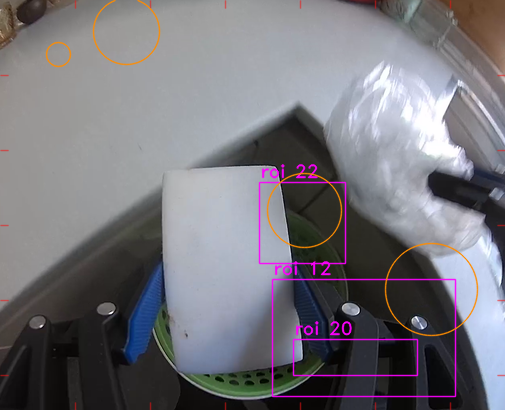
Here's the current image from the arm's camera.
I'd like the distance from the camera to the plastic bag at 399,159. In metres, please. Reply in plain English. 0.102 metres from the camera.
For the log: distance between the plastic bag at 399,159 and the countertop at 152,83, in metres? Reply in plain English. Close to 0.207 metres.
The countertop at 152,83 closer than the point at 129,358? No.
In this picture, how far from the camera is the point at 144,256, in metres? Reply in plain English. Depth: 0.278 metres.
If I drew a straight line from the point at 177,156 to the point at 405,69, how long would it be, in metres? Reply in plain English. My estimate is 0.362 metres.
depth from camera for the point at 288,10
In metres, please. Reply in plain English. 0.294 metres from the camera.
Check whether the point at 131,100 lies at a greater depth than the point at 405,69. No.
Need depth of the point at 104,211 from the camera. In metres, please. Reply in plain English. It's 0.146 metres away.
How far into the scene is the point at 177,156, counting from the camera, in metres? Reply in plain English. Roughly 0.169 metres.
